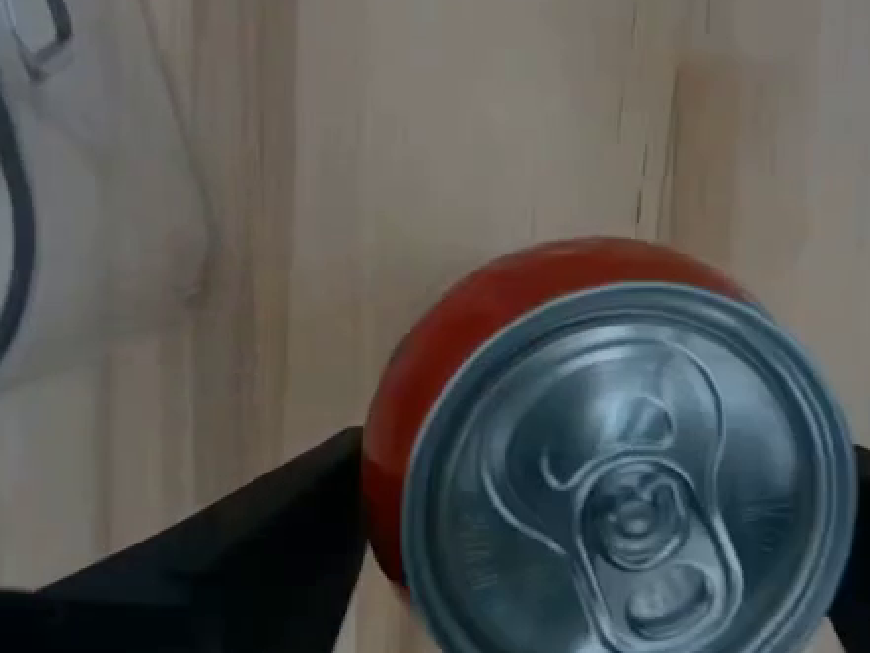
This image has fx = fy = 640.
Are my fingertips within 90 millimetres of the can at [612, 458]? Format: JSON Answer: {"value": true}
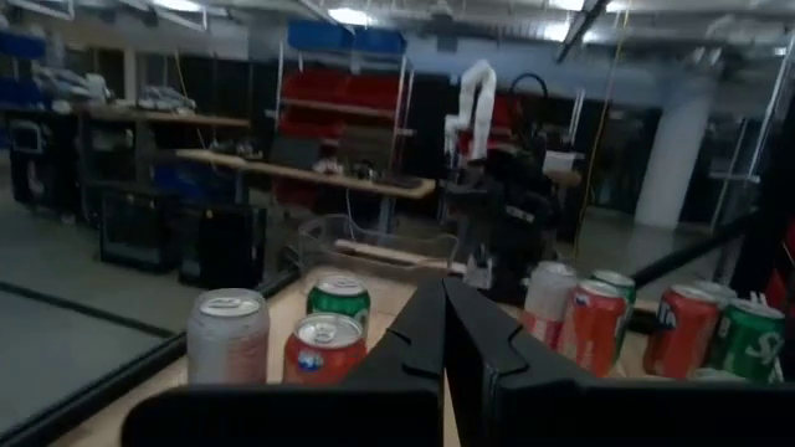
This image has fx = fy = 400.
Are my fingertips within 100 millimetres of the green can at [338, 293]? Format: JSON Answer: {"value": false}
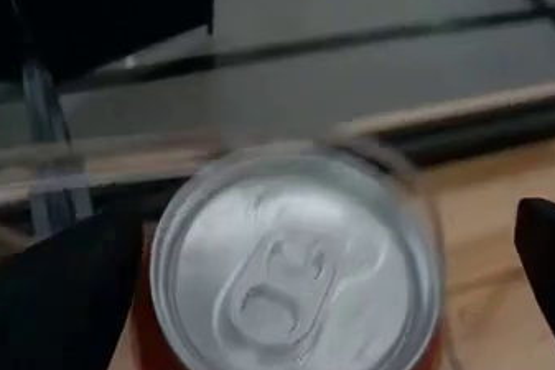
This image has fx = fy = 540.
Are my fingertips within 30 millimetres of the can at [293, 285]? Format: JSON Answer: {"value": true}
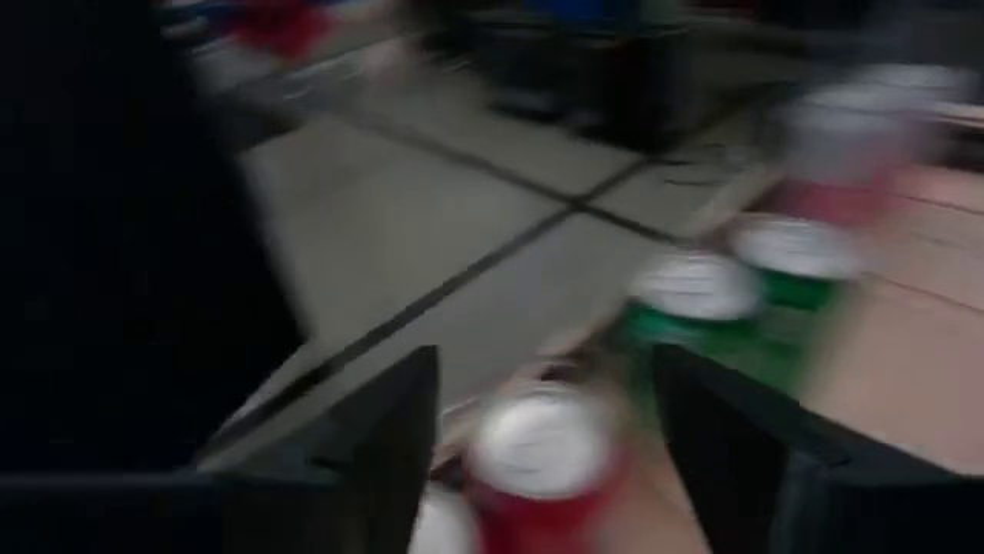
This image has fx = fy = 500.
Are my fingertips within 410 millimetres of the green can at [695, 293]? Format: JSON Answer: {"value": true}
